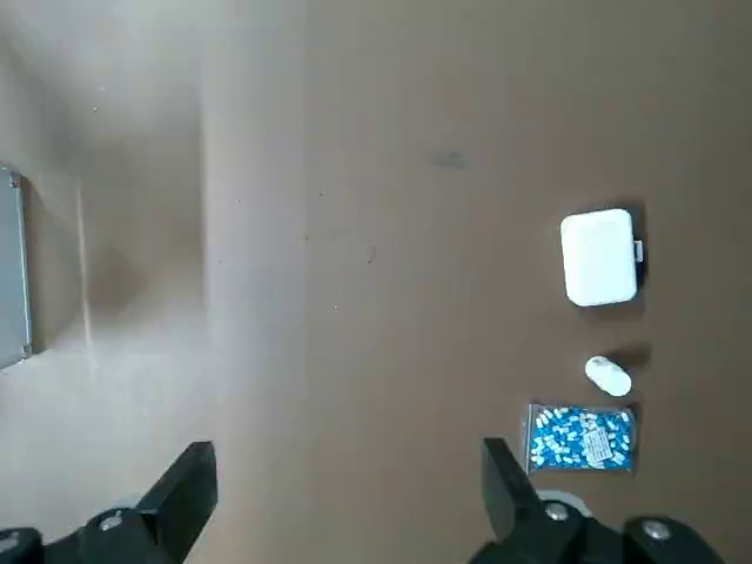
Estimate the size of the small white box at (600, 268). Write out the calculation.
Actual size ≈ 10.6 cm
Opposite edges: (595, 212), (604, 303)
Size in pixels = √((604 − 595)² + (303 − 212)²) = 91 px
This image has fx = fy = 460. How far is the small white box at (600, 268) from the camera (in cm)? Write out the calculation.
Distance from the camera = focal length × actual size / size in pixels = 460 × 10.6 / 91 = 53.6 cm
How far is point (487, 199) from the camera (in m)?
0.549
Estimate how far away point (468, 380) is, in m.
0.582
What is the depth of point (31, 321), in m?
0.598
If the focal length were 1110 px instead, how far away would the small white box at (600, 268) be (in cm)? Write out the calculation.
Distance from the camera = focal length × actual size / size in pixels = 1110 × 10.6 / 91 = 129.3 cm
